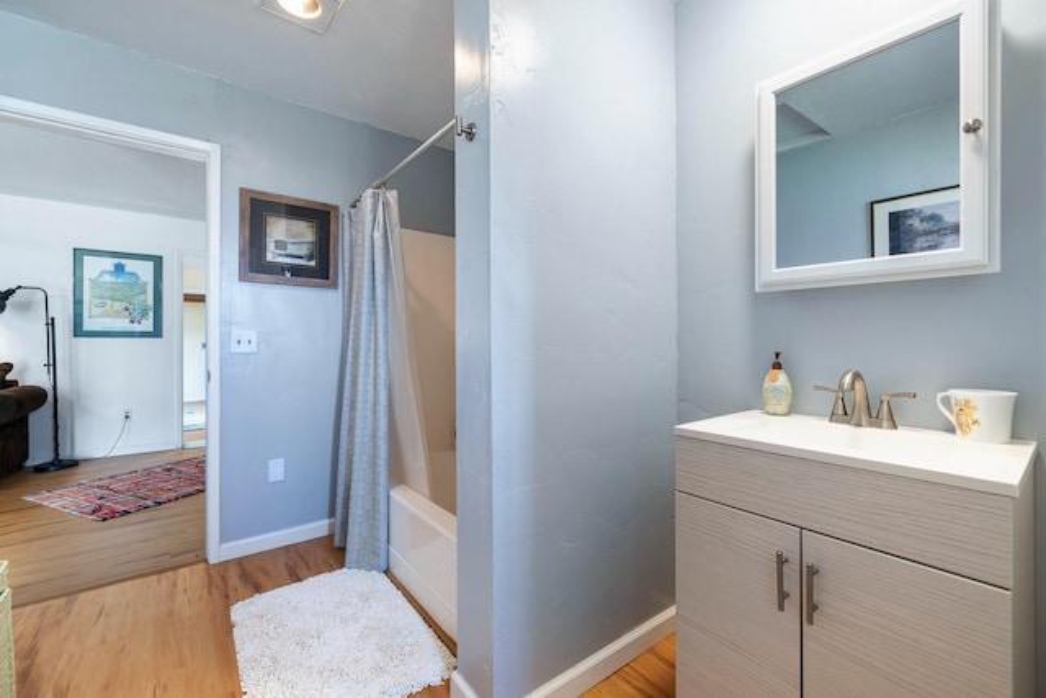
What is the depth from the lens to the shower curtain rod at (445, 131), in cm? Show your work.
Opposite edges: (369, 187), (477, 129)
Actual size across the line of sight ~ 32.6 cm
Size in the image = sqrt((477 - 369)**2 + (187 - 129)**2) = 123 px
Focal length ~ 430 px
Depth = focal length * actual size / size in the image = 430 * 32.6 / 123 = 114.0 cm
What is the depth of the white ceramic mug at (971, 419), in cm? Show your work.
Opposite edges: (935, 403), (1014, 409)
Actual size across the line of sight ~ 16.4 cm
Size in the image = sqrt((1014 - 935)**2 + (409 - 403)**2) = 79 px
Depth = focal length * actual size / size in the image = 430 * 16.4 / 79 = 89.3 cm
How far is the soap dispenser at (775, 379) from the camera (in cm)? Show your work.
Opposite edges: (777, 351), (777, 415)
Actual size across the line of sight ~ 18.5 cm
Size in the image = 415 - 351 = 64 px
Depth = focal length * actual size / size in the image = 430 * 18.5 / 64 = 124.3 cm
